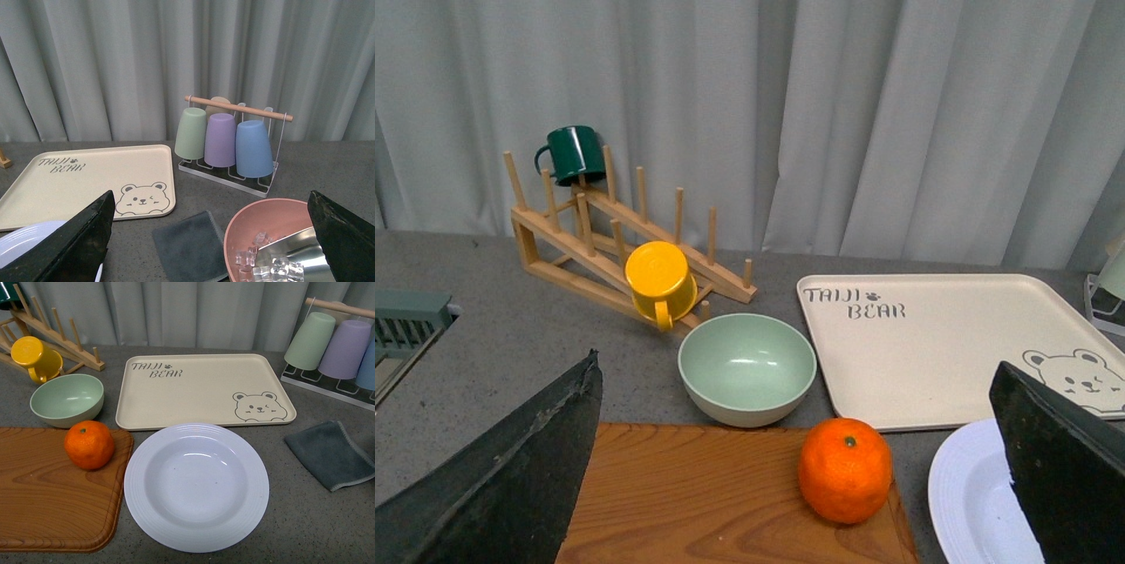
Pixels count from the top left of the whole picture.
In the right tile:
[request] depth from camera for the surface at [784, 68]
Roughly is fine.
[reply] ~619 mm.
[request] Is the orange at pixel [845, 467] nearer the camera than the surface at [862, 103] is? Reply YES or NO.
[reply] YES.
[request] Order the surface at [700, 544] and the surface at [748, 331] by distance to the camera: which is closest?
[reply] The surface at [700, 544].
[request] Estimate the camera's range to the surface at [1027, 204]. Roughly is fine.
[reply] ~732 mm.
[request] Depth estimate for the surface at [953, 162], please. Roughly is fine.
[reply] ~670 mm.
